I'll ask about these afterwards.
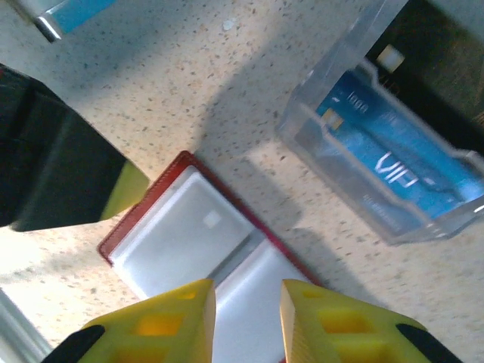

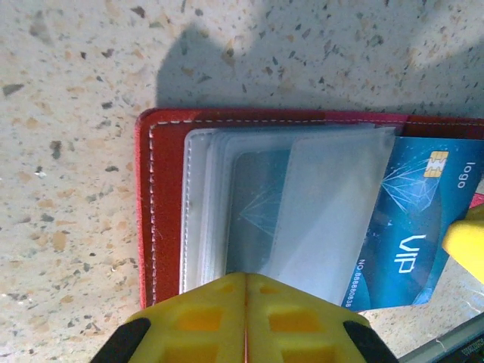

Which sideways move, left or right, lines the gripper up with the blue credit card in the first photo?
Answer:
Right
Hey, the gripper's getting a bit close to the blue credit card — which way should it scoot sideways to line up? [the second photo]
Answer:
Right
